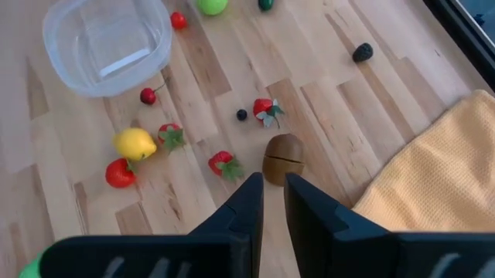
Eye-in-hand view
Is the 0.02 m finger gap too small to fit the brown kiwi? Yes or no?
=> Yes.
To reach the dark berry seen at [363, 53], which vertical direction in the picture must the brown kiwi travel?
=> up
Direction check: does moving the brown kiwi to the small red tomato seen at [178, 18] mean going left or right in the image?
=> left
